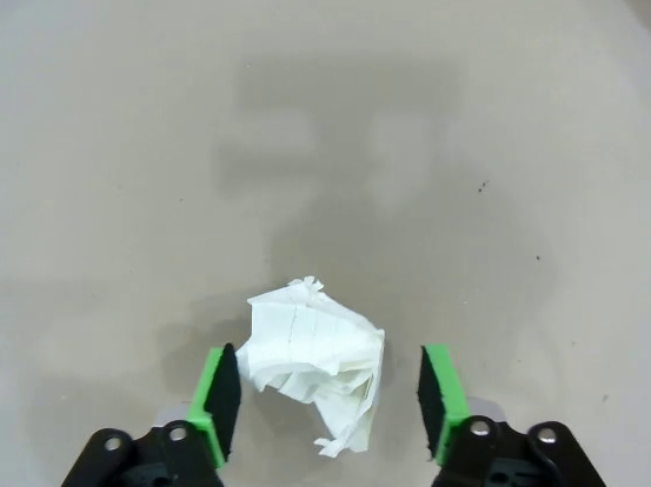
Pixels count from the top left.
[request] Determine whether the point at column 602, row 125 is located at a distance greater than 6 cm from the camera. Yes or no?
[reply] Yes.
[request] Tell me how far into the scene the tan table at pixel column 431, row 131 sits, measured from the camera. Measure in cm. Round it. Digits only.
[reply] 15
[request] Report the depth value at the point at column 164, row 217. Measure in cm. Round it. Digits only.
[reply] 16
[request] the depth at the point at column 536, row 375 (cm)? Round it. Digits only.
[reply] 17
